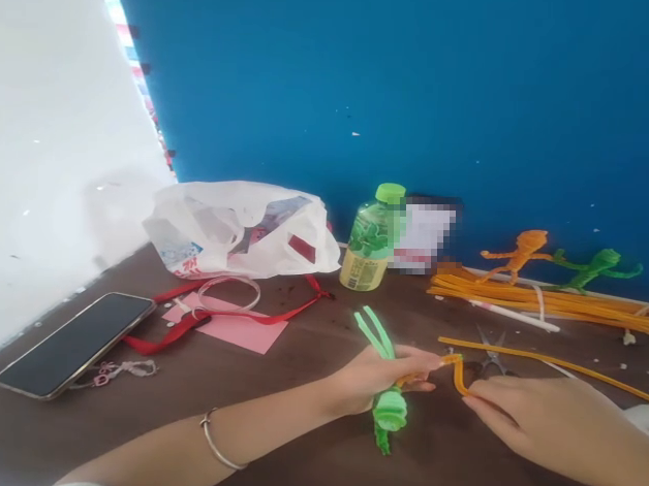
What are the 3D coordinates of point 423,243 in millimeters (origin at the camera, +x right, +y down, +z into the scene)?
(148, 1, 496)

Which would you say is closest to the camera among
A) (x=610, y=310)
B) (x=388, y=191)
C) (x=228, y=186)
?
(x=388, y=191)

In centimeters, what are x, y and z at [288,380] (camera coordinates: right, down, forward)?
(-4.1, 20.5, 35.7)

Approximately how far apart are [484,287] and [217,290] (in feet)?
1.29

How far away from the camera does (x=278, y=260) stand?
1.404ft

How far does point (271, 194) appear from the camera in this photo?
1.308ft

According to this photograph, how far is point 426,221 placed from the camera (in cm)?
49.7

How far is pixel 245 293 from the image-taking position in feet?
1.50

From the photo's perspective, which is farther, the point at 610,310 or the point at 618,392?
the point at 610,310

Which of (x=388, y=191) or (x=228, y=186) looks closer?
(x=388, y=191)

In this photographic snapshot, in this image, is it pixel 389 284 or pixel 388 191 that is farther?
pixel 389 284

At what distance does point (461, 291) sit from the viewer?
49.1cm

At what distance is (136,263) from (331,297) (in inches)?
12.01

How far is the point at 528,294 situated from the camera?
49.0 cm

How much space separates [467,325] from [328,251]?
25.1 cm

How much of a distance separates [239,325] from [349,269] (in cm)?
17.5

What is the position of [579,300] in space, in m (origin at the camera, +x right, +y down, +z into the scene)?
(0.379, 0.115, 0.487)

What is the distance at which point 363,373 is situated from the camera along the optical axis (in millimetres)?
303

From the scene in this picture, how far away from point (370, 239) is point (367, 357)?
0.17 m

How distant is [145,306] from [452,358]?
0.36 meters

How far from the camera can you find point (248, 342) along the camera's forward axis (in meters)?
0.39

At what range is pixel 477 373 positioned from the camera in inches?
14.81

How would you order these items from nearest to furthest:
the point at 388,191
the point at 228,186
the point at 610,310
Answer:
1. the point at 388,191
2. the point at 228,186
3. the point at 610,310
